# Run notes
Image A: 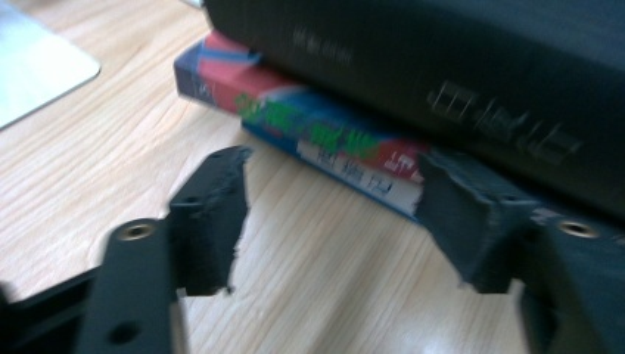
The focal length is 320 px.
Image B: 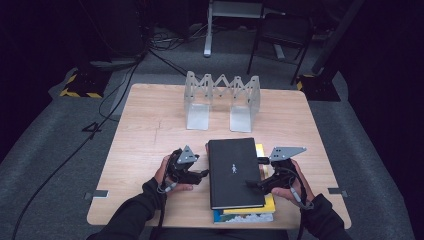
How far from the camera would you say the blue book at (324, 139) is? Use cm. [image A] 11.9 centimetres
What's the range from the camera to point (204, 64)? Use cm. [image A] 12.6 centimetres
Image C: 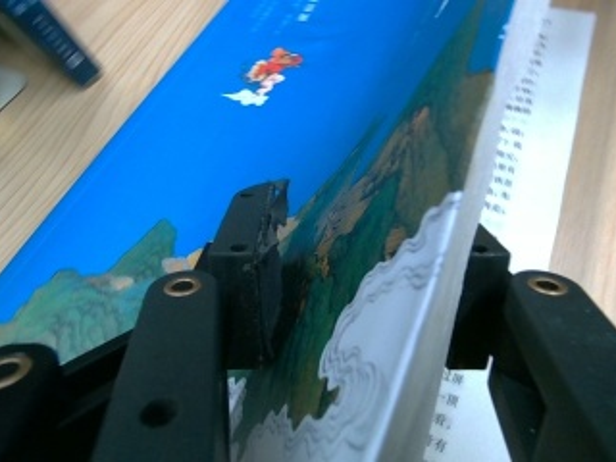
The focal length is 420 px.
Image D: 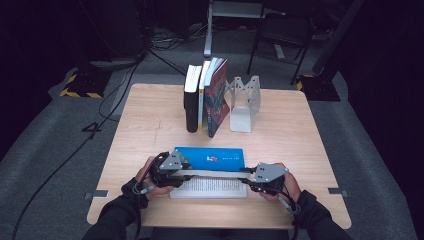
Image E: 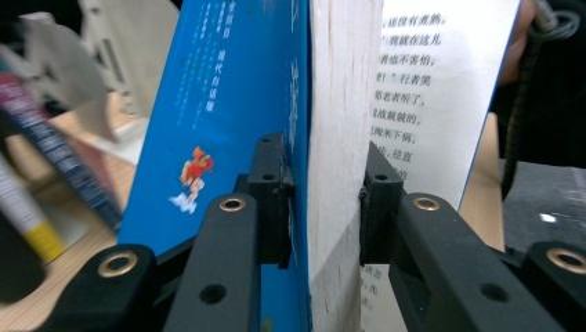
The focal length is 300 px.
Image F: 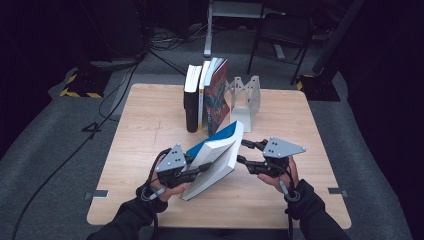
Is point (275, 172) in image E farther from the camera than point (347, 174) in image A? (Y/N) N
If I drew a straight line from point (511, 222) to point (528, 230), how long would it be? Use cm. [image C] 0.7 centimetres
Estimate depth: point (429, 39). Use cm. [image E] 15.6 centimetres
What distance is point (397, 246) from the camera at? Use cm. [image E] 7.9 centimetres
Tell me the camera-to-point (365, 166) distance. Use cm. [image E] 8.2 centimetres
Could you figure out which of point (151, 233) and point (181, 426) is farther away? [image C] point (151, 233)
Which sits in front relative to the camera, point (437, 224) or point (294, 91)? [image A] point (437, 224)
